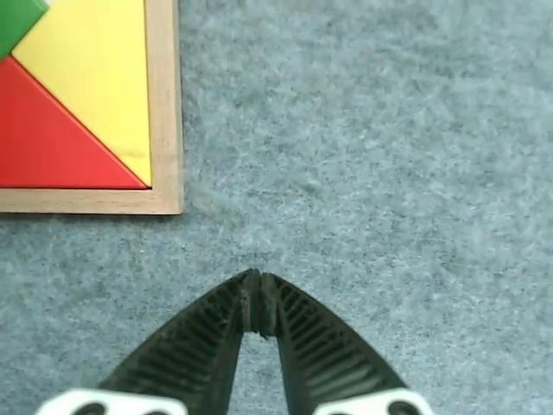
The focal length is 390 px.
Input: how far away is the spot at pixel (x=219, y=266) from the camera in this shot
Answer in centimeters. Reply in plain English.
Output: In this image, the depth of the spot at pixel (x=219, y=266) is roughly 16.7 centimeters.
Input: Is the spot at pixel (x=336, y=383) more in the foreground than the spot at pixel (x=373, y=95)?
Output: Yes
Input: How far is the spot at pixel (x=336, y=383) located from the spot at pixel (x=373, y=95)? Answer in centimeters. Reply in plain English.
Output: The distance separating the spot at pixel (x=336, y=383) and the spot at pixel (x=373, y=95) is roughly 11.3 centimeters.
Input: Looking at this photo, what's the depth of the spot at pixel (x=394, y=311)? Answer in centimeters. Reply in plain English.
Output: The spot at pixel (x=394, y=311) is at a depth of 17.2 centimeters.
Input: How far is the spot at pixel (x=289, y=156) from me, looking through this camera? Answer in centimeters. Reply in plain English.
Output: In camera coordinates, the spot at pixel (x=289, y=156) has a depth of 16.0 centimeters.
